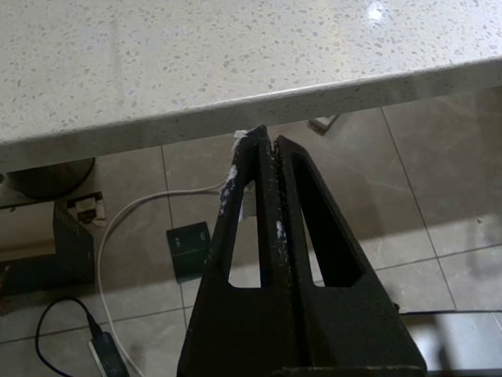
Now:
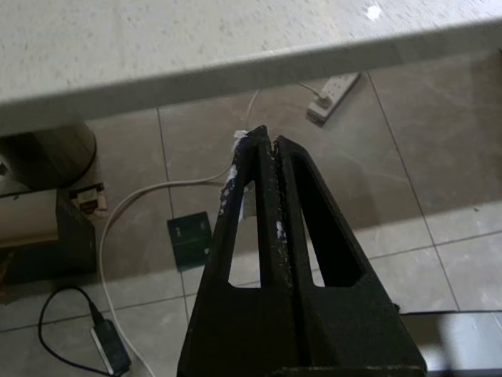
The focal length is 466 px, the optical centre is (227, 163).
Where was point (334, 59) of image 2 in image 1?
[344, 97]
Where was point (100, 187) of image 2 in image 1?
[98, 196]
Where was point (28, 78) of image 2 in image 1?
[21, 118]
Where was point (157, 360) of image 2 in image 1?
[155, 374]
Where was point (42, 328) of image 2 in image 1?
[39, 340]
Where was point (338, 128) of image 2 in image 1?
[340, 137]
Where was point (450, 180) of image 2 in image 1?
[453, 190]
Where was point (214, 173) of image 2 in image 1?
[214, 183]
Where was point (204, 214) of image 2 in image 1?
[203, 224]
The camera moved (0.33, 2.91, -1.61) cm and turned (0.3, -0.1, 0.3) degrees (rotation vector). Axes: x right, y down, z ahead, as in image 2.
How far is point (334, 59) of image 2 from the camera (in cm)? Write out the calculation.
Same point in image 1: (344, 97)
Lens distortion: small
With the camera's turn undone = (344, 97) rotated by (-0.3, 0.1, -0.3) degrees = (344, 99)
Parallax in y = 99 − 59 = 40 px
Pixels from centre = 99 − 163 = -64 px
Depth = (focal length × move down − pixels from centre × move ahead) / parallax = (466 × 2.91 − (-64) × (-1.61)) / 40 = (1356.06 − 103.04) / 40 = 1253.02 / 40 = 31.3 cm
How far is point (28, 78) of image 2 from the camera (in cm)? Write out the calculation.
Same point in image 1: (21, 118)
Lens distortion: small
With the camera's turn undone = (21, 118) rotated by (-0.3, 0.1, -0.3) degrees = (22, 122)
Parallax in y = 122 − 78 = 44 px
Pixels from centre = 122 − 163 = -41 px
Depth = (focal length × move down − pixels from centre × move ahead) / parallax = (466 × 2.91 − (-41) × (-1.61)) / 44 = (1356.06 − 66.01) / 44 = 1290.05 / 44 = 29.3 cm
